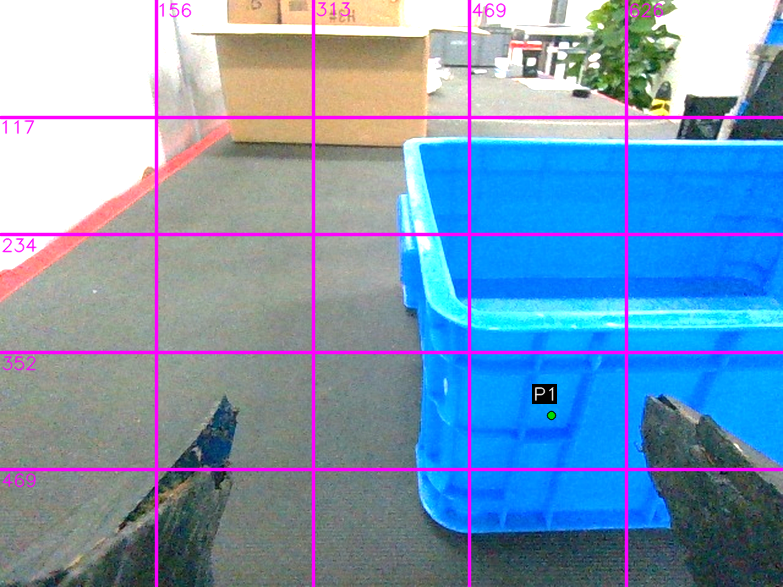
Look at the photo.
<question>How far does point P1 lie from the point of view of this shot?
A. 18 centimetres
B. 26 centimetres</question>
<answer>B</answer>
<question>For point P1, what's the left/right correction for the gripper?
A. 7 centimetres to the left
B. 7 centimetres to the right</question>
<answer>B</answer>
